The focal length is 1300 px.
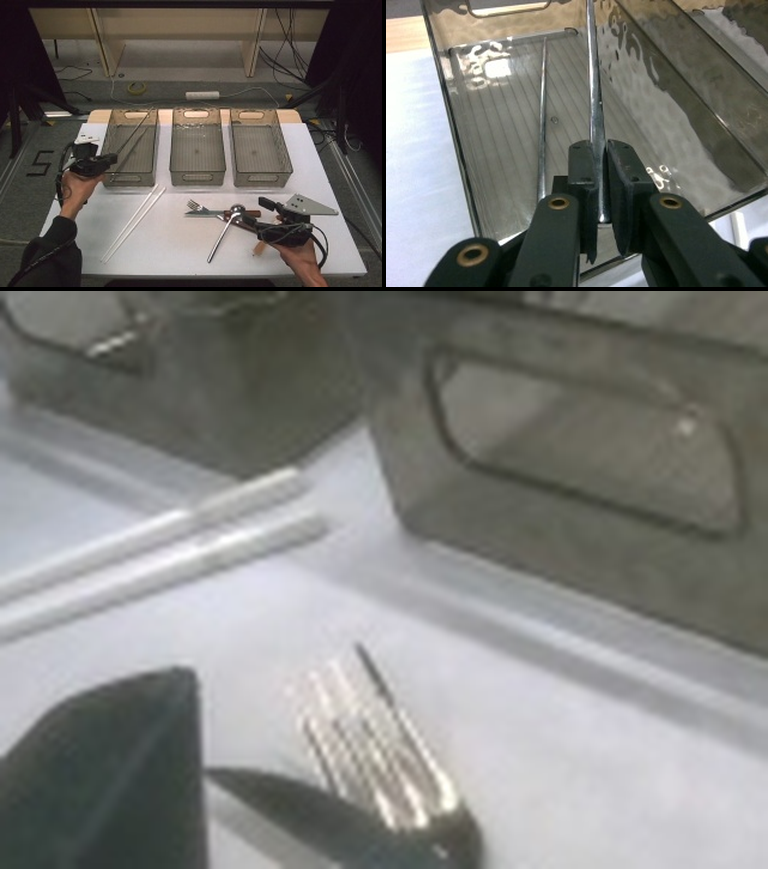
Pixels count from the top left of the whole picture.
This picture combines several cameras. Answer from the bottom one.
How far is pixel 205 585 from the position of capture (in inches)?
13.97

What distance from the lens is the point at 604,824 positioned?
0.819 feet

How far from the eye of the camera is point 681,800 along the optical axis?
249mm

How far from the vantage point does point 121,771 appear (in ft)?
0.277

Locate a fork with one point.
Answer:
[371,740]

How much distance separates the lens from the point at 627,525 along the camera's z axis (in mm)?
280

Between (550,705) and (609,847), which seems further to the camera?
(550,705)

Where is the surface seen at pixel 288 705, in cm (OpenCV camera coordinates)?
(-2.2, 3.0, 30.5)

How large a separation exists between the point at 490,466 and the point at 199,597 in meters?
0.093

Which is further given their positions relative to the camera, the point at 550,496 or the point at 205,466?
the point at 205,466

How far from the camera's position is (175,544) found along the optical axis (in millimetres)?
378

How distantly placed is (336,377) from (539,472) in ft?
0.315

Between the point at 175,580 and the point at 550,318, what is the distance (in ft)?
0.475

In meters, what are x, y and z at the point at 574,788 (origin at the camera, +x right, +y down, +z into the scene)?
(0.039, 0.043, 0.260)

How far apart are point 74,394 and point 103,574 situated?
0.311 ft

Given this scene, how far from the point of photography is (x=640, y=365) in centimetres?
24.8

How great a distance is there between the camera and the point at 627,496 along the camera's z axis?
12.03 inches

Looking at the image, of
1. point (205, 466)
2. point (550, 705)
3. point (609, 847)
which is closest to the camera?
point (609, 847)
